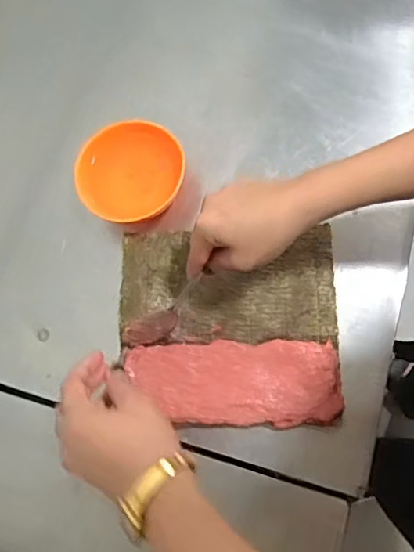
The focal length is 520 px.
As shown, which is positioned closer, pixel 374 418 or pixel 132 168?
pixel 374 418

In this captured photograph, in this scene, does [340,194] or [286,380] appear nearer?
[340,194]

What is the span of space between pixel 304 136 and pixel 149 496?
359mm

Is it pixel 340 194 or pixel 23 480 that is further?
pixel 23 480

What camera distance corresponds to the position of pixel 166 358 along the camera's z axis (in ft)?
1.591

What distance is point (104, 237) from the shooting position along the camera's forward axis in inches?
20.74

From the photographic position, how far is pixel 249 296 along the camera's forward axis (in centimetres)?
49.5

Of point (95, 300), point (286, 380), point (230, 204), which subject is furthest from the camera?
point (95, 300)

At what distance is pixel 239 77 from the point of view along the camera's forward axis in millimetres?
549

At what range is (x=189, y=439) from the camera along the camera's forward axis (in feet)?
1.557

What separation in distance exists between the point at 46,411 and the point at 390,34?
0.523 m

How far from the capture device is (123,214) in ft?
1.738

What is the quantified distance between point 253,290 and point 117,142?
0.658 feet

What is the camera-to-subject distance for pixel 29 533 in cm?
50.1

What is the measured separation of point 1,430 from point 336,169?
1.232 feet

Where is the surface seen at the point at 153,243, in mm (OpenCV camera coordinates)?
(-49, -37, 520)

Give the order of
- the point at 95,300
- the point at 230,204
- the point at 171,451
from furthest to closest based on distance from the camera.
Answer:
the point at 95,300, the point at 230,204, the point at 171,451

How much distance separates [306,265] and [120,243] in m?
0.183

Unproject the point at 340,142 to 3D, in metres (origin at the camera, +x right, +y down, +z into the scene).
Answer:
(0.142, -0.142, 0.515)

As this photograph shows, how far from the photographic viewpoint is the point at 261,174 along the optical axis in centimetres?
52.7

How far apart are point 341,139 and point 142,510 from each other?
0.377 m

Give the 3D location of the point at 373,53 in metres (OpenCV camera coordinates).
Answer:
(0.188, -0.251, 0.530)

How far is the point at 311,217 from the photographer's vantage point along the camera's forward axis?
14.63 inches
